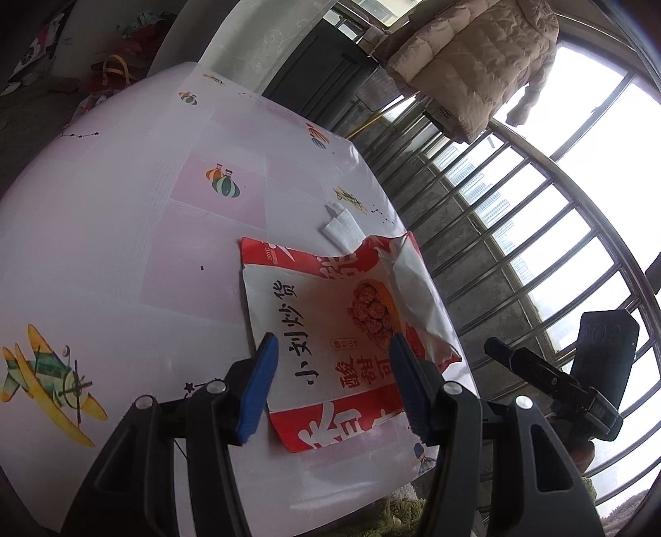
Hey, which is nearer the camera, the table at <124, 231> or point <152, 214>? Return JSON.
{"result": "table at <124, 231>"}

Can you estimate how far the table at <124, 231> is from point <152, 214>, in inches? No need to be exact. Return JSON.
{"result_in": 1}

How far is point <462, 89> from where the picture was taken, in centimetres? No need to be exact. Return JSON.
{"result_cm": 61}

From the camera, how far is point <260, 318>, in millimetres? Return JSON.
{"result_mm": 168}

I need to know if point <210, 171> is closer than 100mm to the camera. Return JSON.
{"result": false}

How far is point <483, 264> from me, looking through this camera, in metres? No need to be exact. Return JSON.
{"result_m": 0.94}

